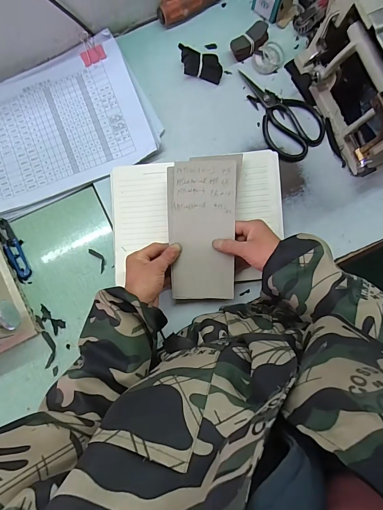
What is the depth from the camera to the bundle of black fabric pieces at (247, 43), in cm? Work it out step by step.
Edges: (233, 54), (268, 27)
Physical span parallel to the image plane ≈ 7.8 cm
Span in the image = sqrt((268 - 233)^2 + (54 - 27)^2) = 44 px
Focal length ≈ 310 px
Distance from the camera = focal length * physical span / span in the image = 310 * 7.8 / 44 = 55.0 cm
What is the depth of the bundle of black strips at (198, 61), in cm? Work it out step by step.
Edges: (178, 43), (218, 84)
Physical span parallel to the image plane ≈ 9.8 cm
Span in the image = sqrt((218 - 178)^2 + (84 - 43)^2) = 57 px
Distance from the camera = focal length * physical span / span in the image = 310 * 9.8 / 57 = 53.3 cm
